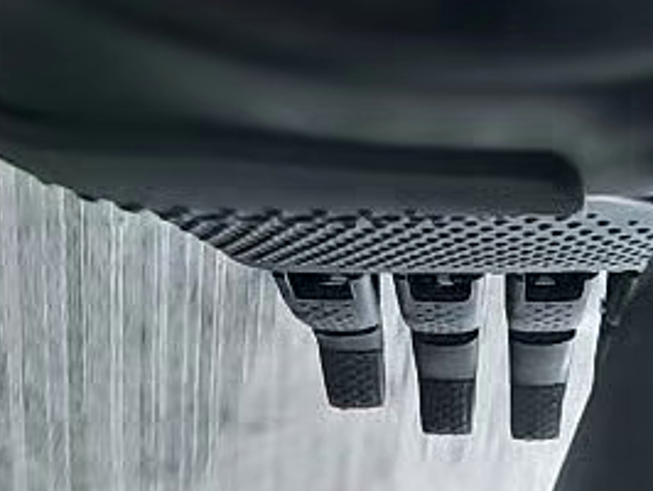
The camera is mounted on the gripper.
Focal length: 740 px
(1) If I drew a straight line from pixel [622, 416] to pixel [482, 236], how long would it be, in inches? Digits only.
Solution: 1.4
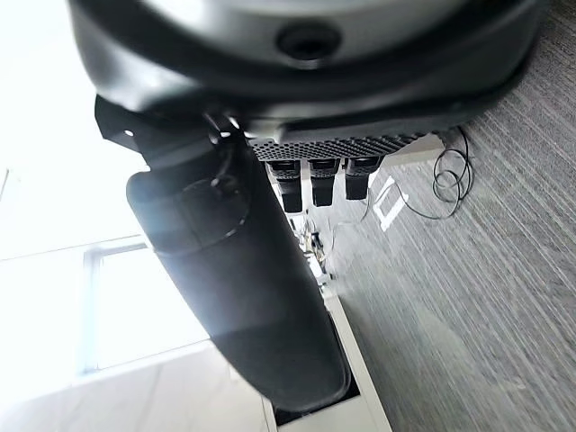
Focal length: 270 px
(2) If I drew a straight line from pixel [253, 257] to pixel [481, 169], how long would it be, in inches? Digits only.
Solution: 38.5
